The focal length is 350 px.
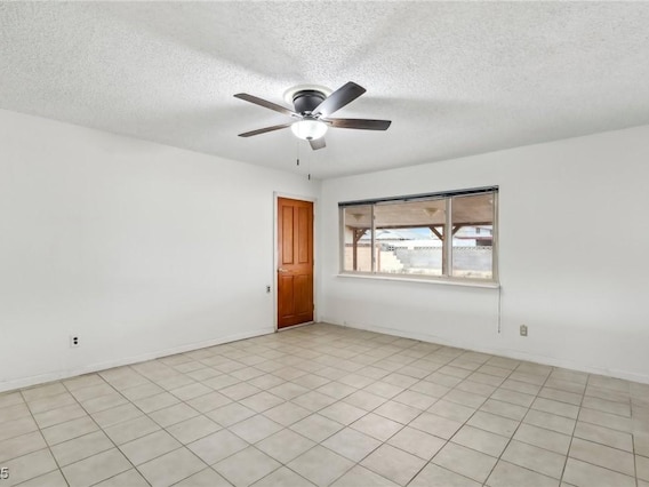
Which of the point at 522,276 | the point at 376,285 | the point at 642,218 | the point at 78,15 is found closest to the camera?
the point at 78,15

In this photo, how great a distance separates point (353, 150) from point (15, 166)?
131 inches

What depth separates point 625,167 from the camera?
3.55 meters

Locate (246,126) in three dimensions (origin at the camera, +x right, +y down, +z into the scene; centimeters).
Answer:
(-76, -114, 339)

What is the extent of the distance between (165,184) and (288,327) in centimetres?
281

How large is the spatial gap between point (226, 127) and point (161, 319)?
2315 millimetres

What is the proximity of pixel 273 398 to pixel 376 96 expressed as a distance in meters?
2.60

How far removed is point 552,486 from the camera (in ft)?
6.48

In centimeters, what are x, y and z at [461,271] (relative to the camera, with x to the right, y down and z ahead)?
(180, 37, 475)

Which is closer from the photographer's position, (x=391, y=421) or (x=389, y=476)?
(x=389, y=476)

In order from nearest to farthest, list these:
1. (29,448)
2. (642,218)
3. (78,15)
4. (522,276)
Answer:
1. (78,15)
2. (29,448)
3. (642,218)
4. (522,276)

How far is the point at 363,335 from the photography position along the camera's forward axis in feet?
17.0

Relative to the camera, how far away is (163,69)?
2290 millimetres

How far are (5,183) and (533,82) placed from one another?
14.2 feet

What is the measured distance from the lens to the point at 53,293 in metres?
3.24

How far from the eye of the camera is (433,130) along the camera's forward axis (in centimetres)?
355

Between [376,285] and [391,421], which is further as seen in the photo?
[376,285]

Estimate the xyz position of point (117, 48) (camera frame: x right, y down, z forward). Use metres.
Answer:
(-1.24, -1.16, 2.05)

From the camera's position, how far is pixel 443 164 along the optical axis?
4.73 metres

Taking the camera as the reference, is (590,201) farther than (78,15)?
Yes

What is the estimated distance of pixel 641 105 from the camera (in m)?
2.97

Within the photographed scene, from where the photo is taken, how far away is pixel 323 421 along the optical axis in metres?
2.63

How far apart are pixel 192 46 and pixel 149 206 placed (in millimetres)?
2371
